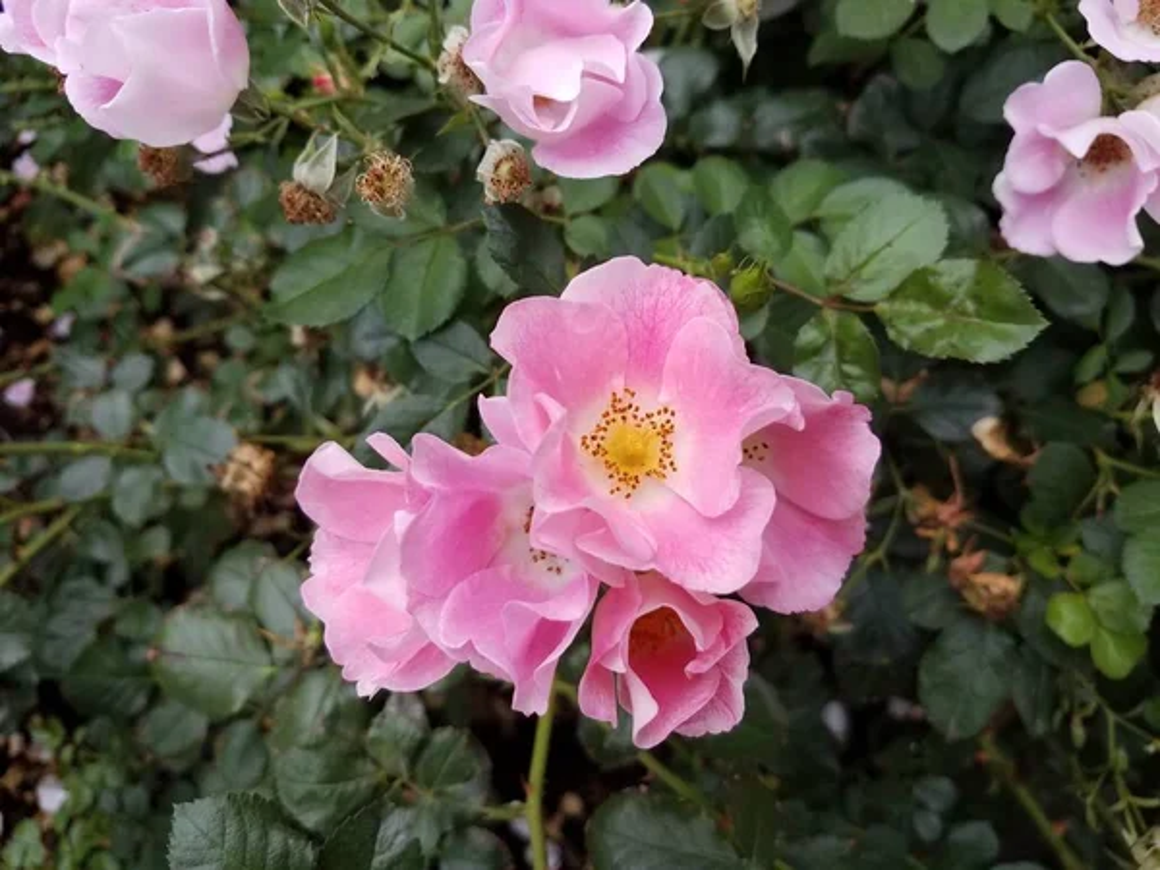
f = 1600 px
Q1. From the camera, how far is the pale pink rose at (640, 424)? Answer in a sentence.
A1. In camera coordinates, the pale pink rose at (640, 424) has a depth of 348mm.

Q2. Is the surface at (1097, 389) in excess of 900mm from the lens? Answer yes or no.
A2. no

Q3. What's the distance from my viewpoint to the dark green leaves at (961, 312)? Answer in a sentence.
A3. The dark green leaves at (961, 312) are at a depth of 393mm.

Q4. am i right that the pink flower cluster at (600, 513) is further from camera than the dried flower bud at (457, 64)
Answer yes or no.
A4. no

Q5. What distance separates the pale pink rose at (640, 424) from the pink flower cluster at (600, 513)? Answer in a sentence.
A5. The 3D distance between the pale pink rose at (640, 424) and the pink flower cluster at (600, 513) comes to 38mm.

Q6. What's the z-distance of the flower center disc at (631, 443) from the camera? Answer in a sentence.
A6. The flower center disc at (631, 443) is at a depth of 346mm.

Q7. Tell me the distance between the camera and the surface at (524, 84). Answer in a sentence.
A7. The camera depth at the surface at (524, 84) is 355mm.

